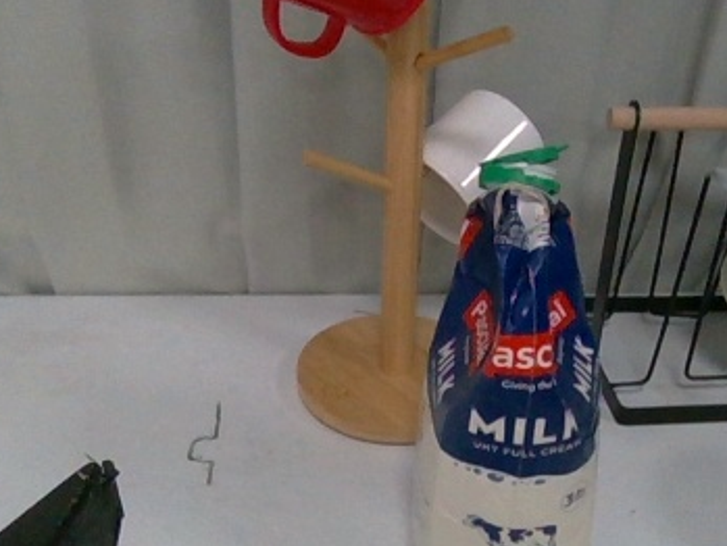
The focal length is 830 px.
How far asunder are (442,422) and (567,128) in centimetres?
28.7

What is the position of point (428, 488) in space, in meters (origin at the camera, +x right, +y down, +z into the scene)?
(0.027, 0.089, 0.342)

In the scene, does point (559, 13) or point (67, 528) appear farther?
point (559, 13)

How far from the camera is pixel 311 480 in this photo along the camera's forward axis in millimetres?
458

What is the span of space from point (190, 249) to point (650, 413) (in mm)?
327

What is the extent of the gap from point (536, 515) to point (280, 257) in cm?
31.9

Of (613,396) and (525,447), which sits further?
(613,396)

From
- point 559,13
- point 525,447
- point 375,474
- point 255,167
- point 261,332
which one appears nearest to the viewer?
point 525,447

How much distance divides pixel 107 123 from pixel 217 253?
0.118 meters

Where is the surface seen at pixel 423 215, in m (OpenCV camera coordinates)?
(0.038, -0.035, 0.518)

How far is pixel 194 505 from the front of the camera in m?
0.441

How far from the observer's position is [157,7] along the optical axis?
0.491 m

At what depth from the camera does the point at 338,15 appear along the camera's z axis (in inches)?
15.28

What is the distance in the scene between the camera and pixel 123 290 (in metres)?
0.615

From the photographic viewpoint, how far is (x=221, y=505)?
44.1cm

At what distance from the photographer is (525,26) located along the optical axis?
50.3 centimetres

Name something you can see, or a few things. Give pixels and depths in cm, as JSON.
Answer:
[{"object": "milk", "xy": [513, 409], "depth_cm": 29.8}]

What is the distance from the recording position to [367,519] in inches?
17.08
